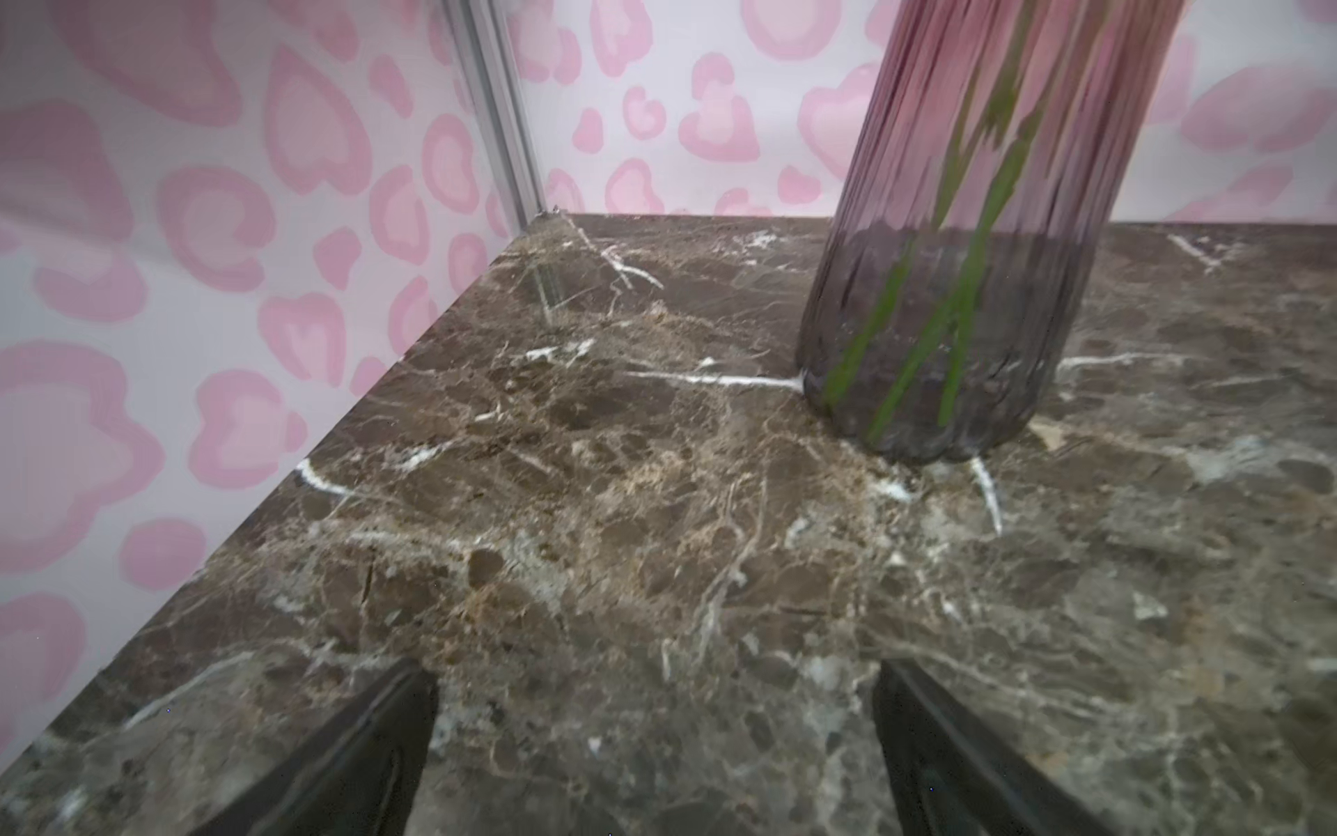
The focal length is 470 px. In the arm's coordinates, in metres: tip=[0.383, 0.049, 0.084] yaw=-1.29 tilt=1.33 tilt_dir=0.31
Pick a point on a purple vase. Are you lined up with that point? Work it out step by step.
Purple vase: at (956, 274)
Where the gripper would land if lowered vertically: (675, 781)
Offset right in the image ≈ 0.104 m
Offset up in the image ≈ 0.106 m
Image right, in the arm's axes = (cos(yaw), sin(yaw)) = (cos(-1.29), sin(-1.29)) = (0.277, -0.961)
Image up, in the arm's axes = (-sin(yaw), cos(yaw)) = (0.961, 0.277)
Move = offset right × image right + offset up × image up = 0.104 × (0.277, -0.961) + 0.106 × (0.961, 0.277) = (0.131, -0.071) m
Target = tip + move = (0.383, 0.049) + (0.131, -0.071) = (0.514, -0.022) m
Length of the move = √(0.131² + (-0.071)²) = 0.149 m
Lined up (within 0.02 m)? 0.149 ≥ 0.02, so no
